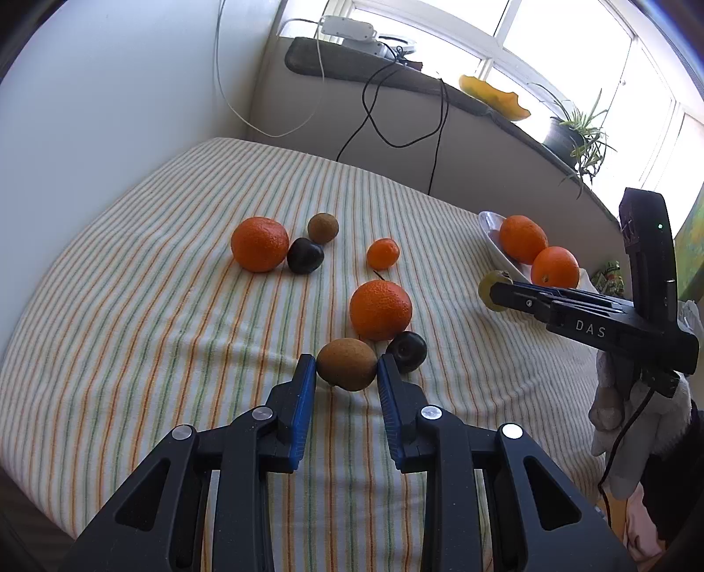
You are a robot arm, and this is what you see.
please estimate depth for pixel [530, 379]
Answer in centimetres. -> 18
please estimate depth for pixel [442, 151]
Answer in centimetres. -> 49
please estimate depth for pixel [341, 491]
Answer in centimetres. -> 10
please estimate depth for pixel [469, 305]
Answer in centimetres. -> 22
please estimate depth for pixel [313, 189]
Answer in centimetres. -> 27
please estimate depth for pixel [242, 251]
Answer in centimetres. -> 16
